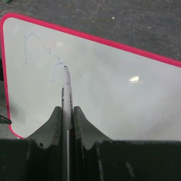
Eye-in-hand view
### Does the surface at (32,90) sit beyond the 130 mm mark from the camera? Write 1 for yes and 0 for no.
1

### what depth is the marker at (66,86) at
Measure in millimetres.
154

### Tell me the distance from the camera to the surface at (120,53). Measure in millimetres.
207

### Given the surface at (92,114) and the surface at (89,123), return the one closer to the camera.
surface at (89,123)

